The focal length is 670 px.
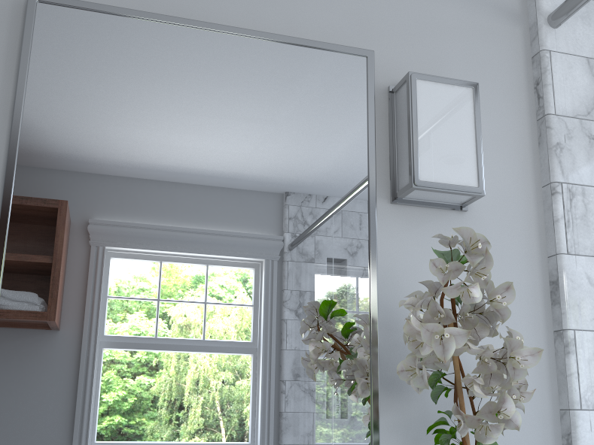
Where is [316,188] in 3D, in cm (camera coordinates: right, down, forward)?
(4, -7, 132)

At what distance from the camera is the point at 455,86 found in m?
1.40

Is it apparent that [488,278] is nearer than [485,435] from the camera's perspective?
Yes

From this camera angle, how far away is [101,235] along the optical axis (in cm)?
118

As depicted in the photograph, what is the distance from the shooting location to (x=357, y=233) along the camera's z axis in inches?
51.9

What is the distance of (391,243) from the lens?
1363 mm

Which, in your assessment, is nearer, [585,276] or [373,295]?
[373,295]

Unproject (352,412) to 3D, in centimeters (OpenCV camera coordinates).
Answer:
(10, 35, 122)

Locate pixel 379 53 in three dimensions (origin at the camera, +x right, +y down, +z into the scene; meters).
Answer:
(0.18, -0.37, 1.48)

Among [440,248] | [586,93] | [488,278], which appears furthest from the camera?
[586,93]

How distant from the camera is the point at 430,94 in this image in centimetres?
138

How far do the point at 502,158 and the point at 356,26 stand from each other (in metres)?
0.44

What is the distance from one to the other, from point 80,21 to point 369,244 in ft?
2.29

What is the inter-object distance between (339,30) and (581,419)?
3.12ft

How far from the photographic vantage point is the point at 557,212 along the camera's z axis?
1452mm

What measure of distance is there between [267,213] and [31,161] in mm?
432

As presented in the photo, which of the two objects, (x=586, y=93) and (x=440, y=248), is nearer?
(x=440, y=248)

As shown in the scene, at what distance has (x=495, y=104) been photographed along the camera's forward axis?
1.53m

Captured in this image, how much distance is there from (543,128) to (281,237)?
684 mm

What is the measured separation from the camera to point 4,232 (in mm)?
1130

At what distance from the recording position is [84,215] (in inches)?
46.4

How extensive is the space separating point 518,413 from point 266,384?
43 cm

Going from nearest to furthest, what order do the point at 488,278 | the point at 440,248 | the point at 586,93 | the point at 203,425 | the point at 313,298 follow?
1. the point at 488,278
2. the point at 203,425
3. the point at 313,298
4. the point at 440,248
5. the point at 586,93
